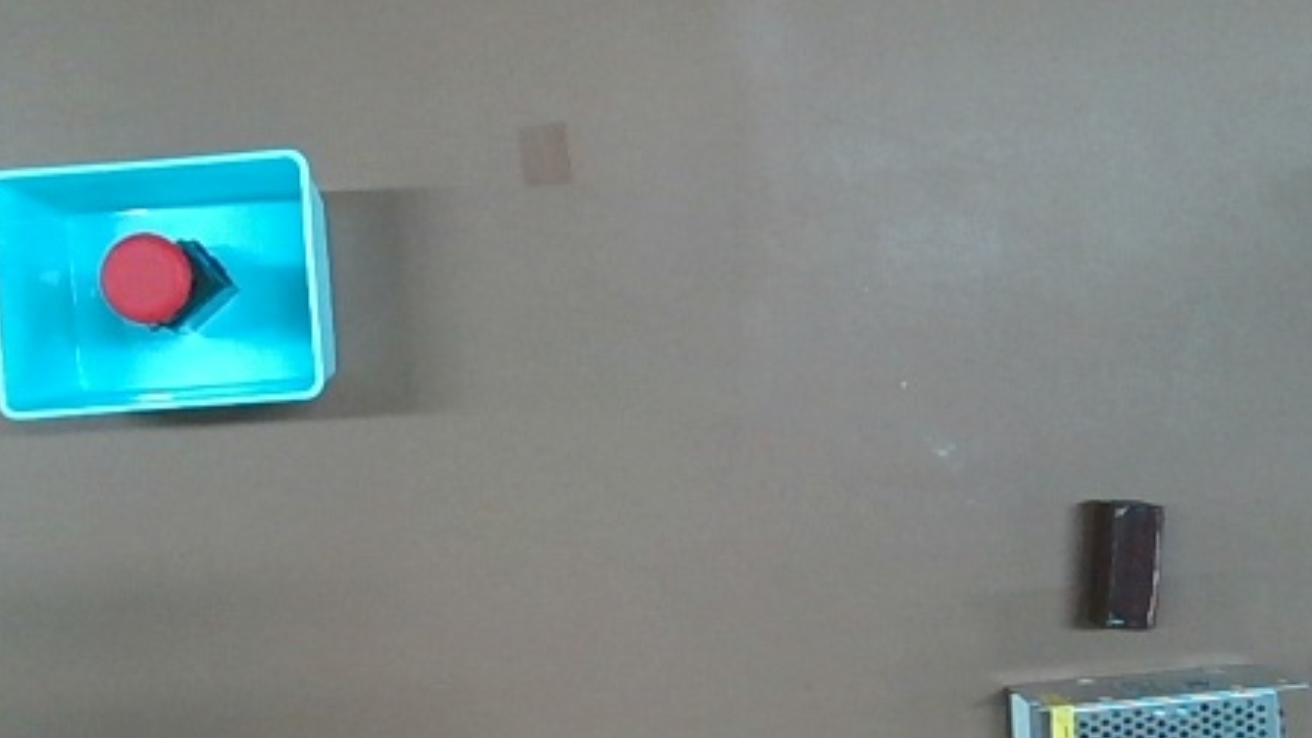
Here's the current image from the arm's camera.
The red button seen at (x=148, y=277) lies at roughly 47.9 centimetres from the camera.
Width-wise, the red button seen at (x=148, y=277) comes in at 3.7 centimetres.
